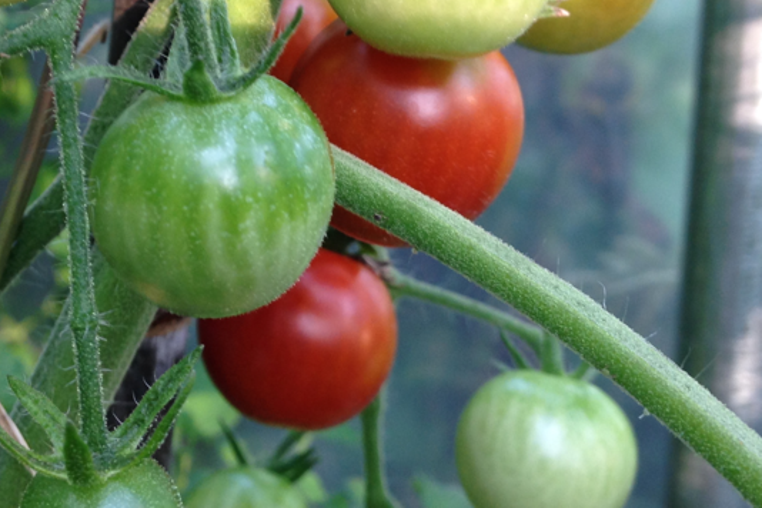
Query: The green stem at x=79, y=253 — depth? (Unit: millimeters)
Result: About 177 mm.
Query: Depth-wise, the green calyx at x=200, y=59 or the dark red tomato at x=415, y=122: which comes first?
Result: The green calyx.
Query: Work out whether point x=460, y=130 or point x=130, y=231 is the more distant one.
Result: Point x=460, y=130.
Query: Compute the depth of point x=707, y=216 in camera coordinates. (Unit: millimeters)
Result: About 364 mm.
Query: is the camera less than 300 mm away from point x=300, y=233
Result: Yes.
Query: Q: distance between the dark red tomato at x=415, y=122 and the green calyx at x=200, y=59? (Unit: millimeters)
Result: About 84 mm.
